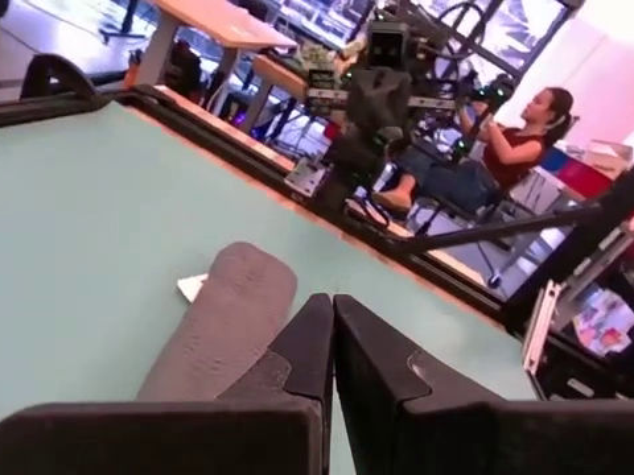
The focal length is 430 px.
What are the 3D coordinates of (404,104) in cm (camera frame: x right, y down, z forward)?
(10.1, -15.4, 50.3)

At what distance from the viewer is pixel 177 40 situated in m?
1.954

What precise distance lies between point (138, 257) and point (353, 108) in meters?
0.295

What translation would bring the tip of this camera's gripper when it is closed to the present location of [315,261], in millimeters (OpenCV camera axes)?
(-7, 12, 452)

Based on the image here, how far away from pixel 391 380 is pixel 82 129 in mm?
571

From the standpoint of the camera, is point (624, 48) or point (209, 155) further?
point (624, 48)

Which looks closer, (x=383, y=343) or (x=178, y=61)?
(x=383, y=343)

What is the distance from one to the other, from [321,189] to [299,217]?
70 millimetres

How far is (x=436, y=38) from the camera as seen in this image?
0.554 meters

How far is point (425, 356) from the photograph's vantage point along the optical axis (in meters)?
0.073

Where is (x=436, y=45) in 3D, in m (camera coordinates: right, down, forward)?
(0.152, -0.246, 0.557)

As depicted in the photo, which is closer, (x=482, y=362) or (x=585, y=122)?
(x=482, y=362)

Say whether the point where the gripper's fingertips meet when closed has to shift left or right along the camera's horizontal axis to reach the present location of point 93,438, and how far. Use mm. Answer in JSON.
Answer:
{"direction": "left", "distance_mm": 22}

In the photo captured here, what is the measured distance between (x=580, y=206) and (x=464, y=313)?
0.760ft

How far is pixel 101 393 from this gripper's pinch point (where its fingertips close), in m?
0.227

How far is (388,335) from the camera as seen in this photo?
81mm

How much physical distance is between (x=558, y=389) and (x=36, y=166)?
863mm

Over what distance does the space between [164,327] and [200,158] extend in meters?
0.358

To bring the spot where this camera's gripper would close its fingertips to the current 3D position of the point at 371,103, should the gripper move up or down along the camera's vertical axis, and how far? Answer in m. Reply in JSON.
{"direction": "up", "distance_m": 0.167}

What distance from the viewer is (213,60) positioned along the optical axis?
232.4cm

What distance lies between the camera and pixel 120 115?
0.615 m

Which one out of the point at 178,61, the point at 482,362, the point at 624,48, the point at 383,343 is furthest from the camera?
the point at 624,48

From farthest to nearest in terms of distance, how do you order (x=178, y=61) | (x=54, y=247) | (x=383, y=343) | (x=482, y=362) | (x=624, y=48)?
(x=624, y=48) > (x=178, y=61) > (x=482, y=362) > (x=54, y=247) > (x=383, y=343)

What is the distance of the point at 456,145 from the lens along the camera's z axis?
2.375 meters

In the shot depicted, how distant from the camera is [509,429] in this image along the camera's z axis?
1.43 inches

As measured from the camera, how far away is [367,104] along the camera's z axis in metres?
0.478

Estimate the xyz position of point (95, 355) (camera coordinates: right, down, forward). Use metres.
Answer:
(-0.153, 0.082, 0.285)
